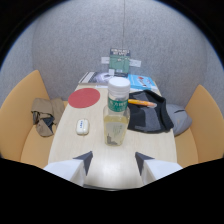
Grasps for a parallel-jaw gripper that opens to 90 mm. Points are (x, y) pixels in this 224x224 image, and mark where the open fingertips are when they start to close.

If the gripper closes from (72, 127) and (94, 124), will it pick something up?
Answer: Yes

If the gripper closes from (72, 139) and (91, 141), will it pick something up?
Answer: No

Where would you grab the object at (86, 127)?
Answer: [[74, 128], [92, 127]]

